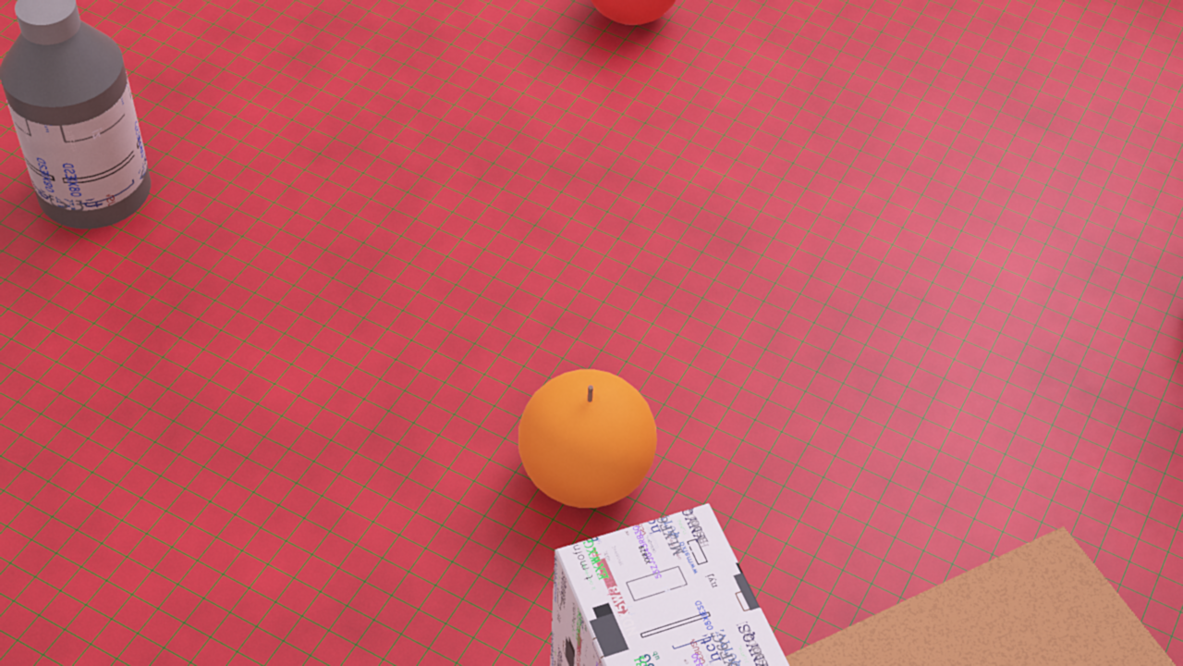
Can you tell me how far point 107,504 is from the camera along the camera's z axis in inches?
32.62

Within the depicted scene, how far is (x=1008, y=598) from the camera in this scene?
2.549 ft

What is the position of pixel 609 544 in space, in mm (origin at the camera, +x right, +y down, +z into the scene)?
(7, 79, 631)

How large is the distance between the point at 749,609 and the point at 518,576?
21.7 centimetres

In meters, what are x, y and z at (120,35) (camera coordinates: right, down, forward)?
(-0.290, -0.183, 1.043)

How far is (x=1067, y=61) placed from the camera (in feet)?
3.486

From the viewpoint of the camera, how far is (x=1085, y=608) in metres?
0.775

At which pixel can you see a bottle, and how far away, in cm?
(74, 117), 87.8 cm

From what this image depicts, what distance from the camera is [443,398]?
877mm

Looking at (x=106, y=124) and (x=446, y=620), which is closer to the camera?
(x=446, y=620)

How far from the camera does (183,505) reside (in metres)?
0.830

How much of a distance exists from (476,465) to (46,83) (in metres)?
0.294

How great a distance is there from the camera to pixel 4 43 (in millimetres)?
1035

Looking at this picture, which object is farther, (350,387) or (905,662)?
(350,387)

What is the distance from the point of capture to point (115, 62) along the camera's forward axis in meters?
0.888

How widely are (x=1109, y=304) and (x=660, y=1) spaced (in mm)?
324

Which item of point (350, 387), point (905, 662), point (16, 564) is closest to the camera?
point (905, 662)

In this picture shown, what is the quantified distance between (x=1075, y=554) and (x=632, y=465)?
0.211 meters
